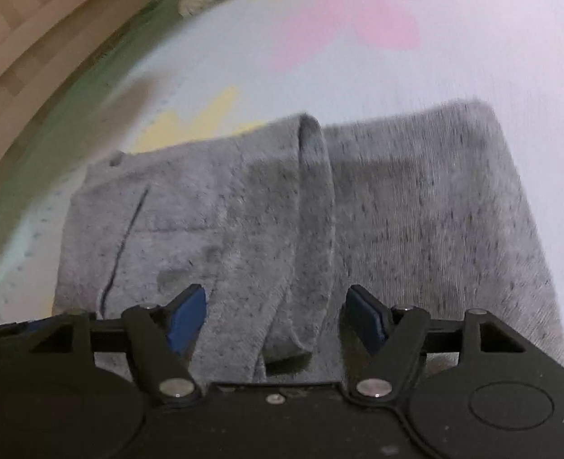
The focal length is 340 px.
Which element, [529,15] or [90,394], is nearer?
[90,394]

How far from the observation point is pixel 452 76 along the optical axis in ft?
0.839

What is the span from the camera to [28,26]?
0.574m

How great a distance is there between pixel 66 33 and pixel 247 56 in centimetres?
69.7

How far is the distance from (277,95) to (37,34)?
80.0 cm

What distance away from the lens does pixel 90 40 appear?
73.8 centimetres

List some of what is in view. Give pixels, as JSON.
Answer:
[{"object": "pants", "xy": [403, 221]}]

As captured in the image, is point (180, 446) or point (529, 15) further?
point (529, 15)

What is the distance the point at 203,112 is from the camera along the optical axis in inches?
15.93

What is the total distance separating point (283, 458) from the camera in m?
0.043

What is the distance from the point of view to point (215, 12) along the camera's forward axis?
60.6cm

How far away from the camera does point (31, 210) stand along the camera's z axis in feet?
1.805

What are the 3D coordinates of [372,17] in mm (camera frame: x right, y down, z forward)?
(117, -268, 353)

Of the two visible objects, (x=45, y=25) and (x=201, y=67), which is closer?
(x=201, y=67)

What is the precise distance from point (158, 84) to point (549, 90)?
0.582m

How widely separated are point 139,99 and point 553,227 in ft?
2.029

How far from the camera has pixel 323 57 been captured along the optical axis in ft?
1.151

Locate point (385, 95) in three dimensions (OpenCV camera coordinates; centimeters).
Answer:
(9.7, -12.3, 28.1)
